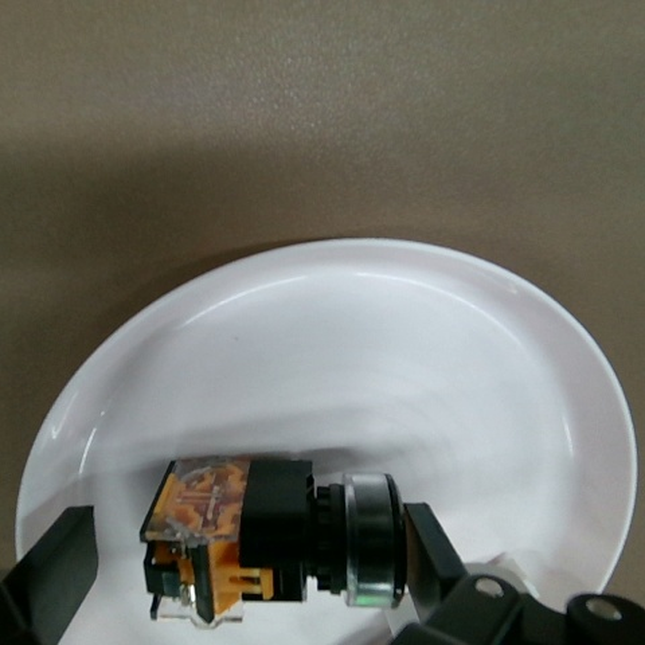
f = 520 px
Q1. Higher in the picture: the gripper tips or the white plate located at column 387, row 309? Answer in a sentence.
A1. The white plate located at column 387, row 309 is higher in the picture.

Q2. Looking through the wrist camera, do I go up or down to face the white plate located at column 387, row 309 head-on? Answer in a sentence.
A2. Camera frame says up.

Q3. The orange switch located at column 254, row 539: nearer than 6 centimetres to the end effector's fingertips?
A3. yes

